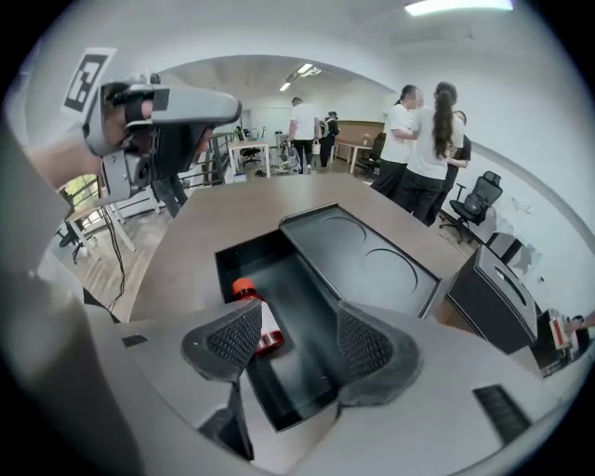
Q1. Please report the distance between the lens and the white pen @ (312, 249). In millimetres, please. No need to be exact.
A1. I can't tell, because I don't see any white pen.

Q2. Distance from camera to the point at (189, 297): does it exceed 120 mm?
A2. yep

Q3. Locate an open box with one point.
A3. (307, 306)

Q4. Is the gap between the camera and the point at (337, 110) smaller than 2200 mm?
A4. nope

